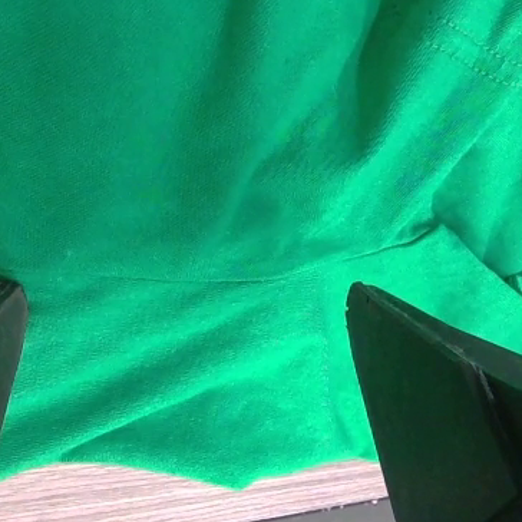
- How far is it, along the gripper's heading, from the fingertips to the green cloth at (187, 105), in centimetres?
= 3.6
